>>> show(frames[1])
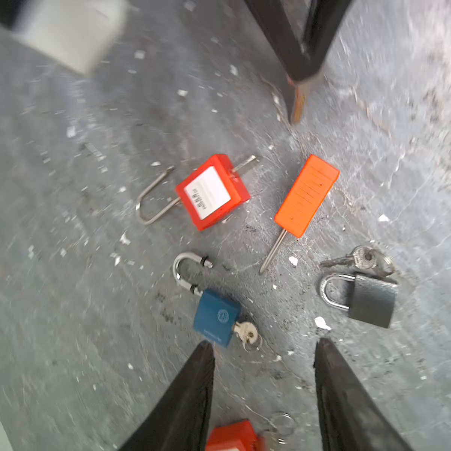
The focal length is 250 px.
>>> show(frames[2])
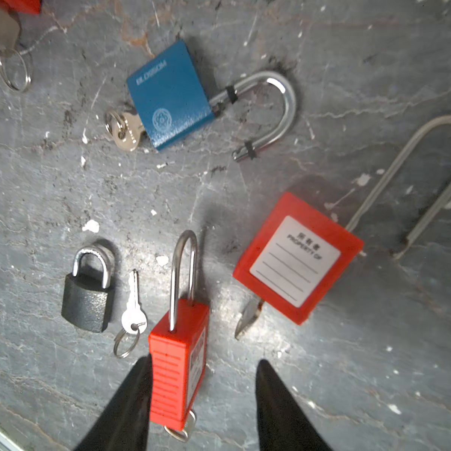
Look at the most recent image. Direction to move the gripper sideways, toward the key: left.
